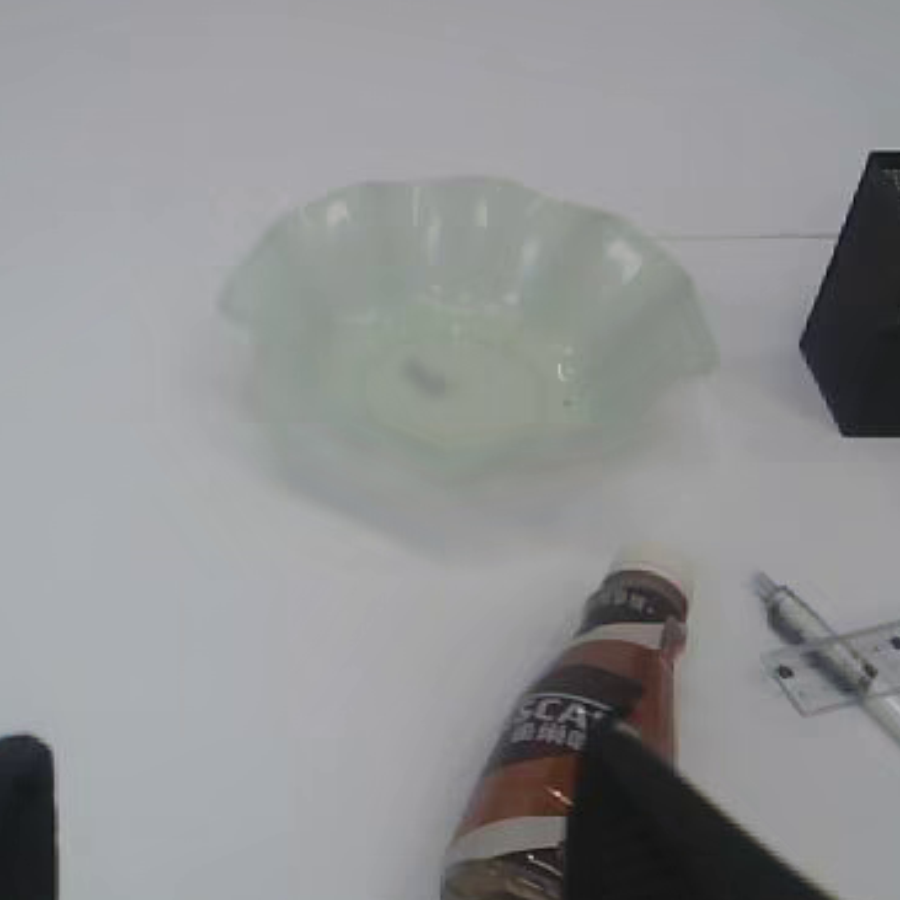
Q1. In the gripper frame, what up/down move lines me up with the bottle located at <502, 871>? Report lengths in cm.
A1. Down: 15.9 cm.

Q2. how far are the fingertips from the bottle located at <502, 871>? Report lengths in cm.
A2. Around 25.9 cm.

